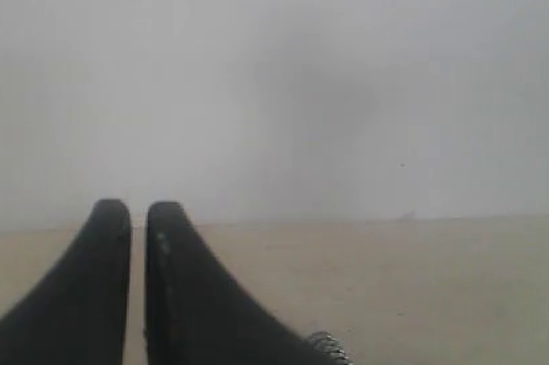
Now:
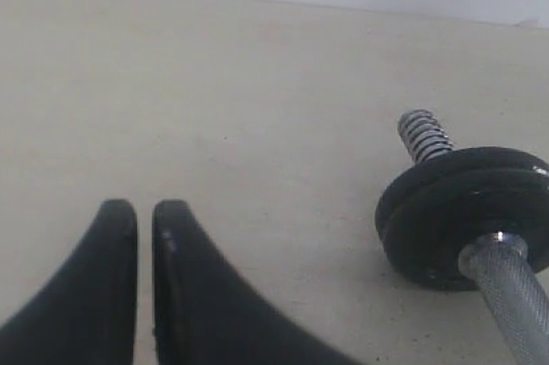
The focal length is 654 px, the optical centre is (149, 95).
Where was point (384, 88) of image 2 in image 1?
[295, 305]
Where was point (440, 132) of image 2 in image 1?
[341, 355]
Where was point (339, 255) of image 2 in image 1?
out of view
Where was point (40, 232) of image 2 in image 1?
out of view
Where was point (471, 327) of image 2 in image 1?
out of view
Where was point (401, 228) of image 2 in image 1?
out of view
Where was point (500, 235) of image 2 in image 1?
out of view
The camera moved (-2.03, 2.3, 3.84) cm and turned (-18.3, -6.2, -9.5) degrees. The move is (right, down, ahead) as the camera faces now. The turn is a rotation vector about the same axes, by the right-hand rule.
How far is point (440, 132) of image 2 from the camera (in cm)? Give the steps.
Match in image 1: (341, 355)
Lens distortion: small
With the camera's turn undone = (341, 355) rotated by (18.3, 6.2, 9.5) degrees = (375, 171)
Parallax in x = 375 - 440 = -65 px
Pixels from centre = 375 - 149 = 226 px
Depth = (focal length * move right - pixels from centre * move ahead) / parallax = (654 * (-2.03) - 226 * 3.84) / (-65) = (-1327.62 - 867.84) / (-65) = -2195.46 / (-65) = 33.8 cm
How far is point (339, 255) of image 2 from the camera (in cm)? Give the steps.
Match in image 1: out of view, so can't triangulate
Depth: about 35.2 cm
